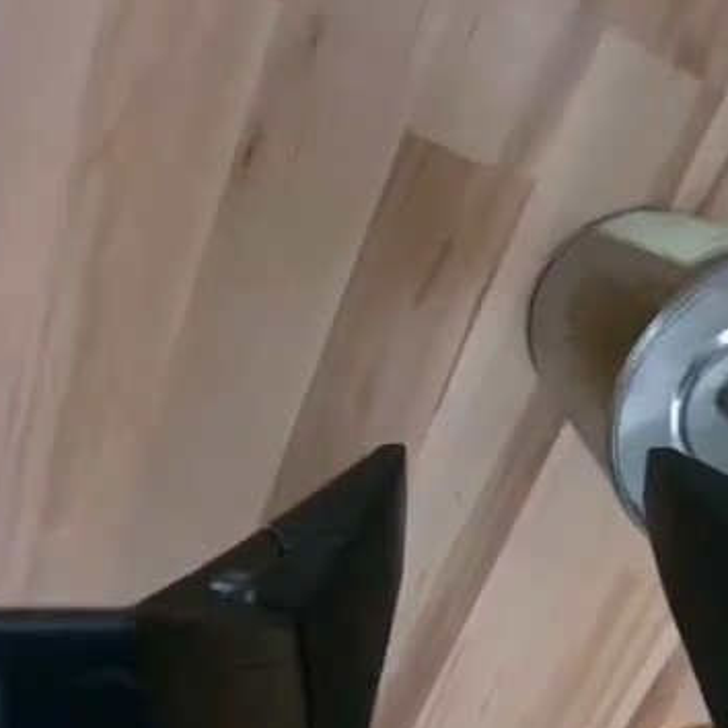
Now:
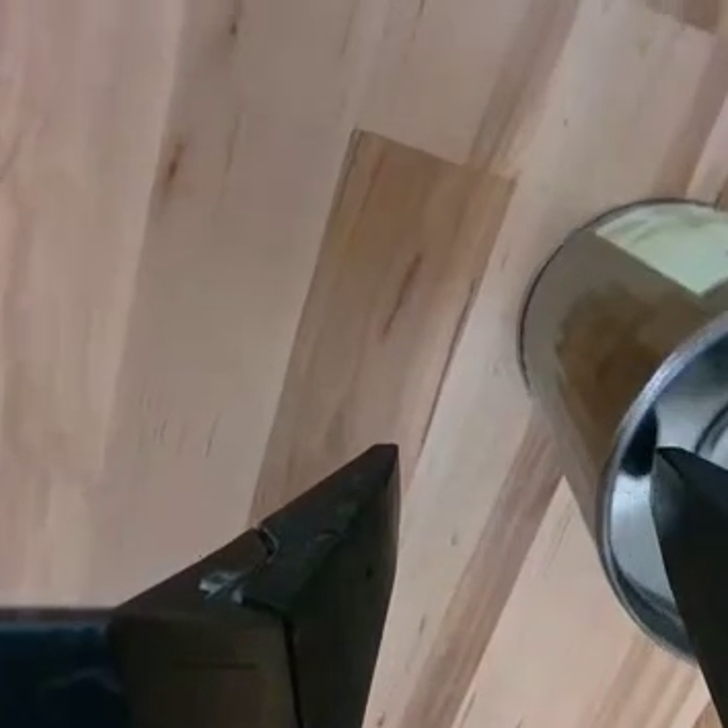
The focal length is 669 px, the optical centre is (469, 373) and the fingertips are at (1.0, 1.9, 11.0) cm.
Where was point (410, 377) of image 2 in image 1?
[434, 344]
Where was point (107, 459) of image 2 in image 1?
[160, 407]
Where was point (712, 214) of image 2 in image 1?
[694, 218]
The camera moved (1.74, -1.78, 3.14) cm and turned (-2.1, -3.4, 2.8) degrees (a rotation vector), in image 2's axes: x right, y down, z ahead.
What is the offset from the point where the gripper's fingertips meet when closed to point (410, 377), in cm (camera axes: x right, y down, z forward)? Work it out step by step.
Match in image 1: (434, 344)
Lens distortion: small
Corrected for the turn = (434, 344) rotated by (2.1, 3.4, -2.8) degrees = (472, 320)
Disparity in x = 472 - 410 = 62 px
Pixels from centre = 472 - 469 = 3 px
Depth = (focal length · move right - pixels from centre · move ahead) / disparity = (669 · 1.74 - 3 · 3.14) / 62 = (1164.06 - 9.42) / 62 = 1154.64 / 62 = 18.6 cm
Right of the camera = (x - centre x) · depth / focal length = (410 - 469) · 18.6 / 669 = -1.6 cm
Down from the camera = (y - centre y) · depth / focal length = (377 - 373) · 18.6 / 669 = 0.1 cm
Offset = (right, down, depth) - fingertips = (-1.6, 0.1, 18.6) - (1.0, 1.9, 11.0) = (-2.6, -1.8, 7.6) cm
Between the fingers? no
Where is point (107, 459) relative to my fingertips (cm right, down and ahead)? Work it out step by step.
Match in image 1: (160, 407)
Lens distortion: small
Corrected for the turn = (160, 407) rotated by (2.1, 3.4, -2.8) degrees = (209, 396)
Disparity in x = 209 - 107 = 102 px
Pixels from centre = 209 - 469 = -260 px
Depth = (focal length · move right - pixels from centre · move ahead) / disparity = (669 · 1.74 - (-260) · 3.14) / 102 = (1164.06 - (-816.4)) / 102 = 1980.46 / 102 = 19.4 cm
Right of the camera = (x - centre x) · depth / focal length = (107 - 469) · 19.4 / 669 = -10.5 cm
Down from the camera = (y - centre y) · depth / focal length = (459 - 373) · 19.4 / 669 = 2.5 cm
Offset = (right, down, depth) - fingertips = (-10.5, 2.5, 19.4) - (1.0, 1.9, 11.0) = (-11.5, 0.6, 8.4) cm
Between the fingers? no
